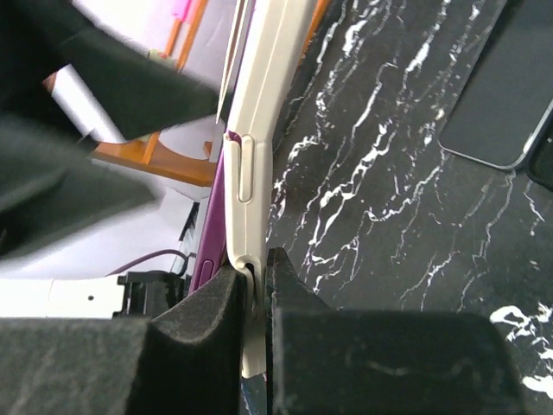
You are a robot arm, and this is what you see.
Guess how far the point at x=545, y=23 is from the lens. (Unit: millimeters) 240 millimeters
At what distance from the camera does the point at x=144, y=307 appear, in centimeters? 45.3 centimeters
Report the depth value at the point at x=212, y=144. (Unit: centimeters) 67.9 centimeters
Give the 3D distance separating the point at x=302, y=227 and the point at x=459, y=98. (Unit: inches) 8.3 inches
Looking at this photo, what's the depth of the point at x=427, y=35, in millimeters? 332 millimeters
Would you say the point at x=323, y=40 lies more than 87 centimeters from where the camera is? no
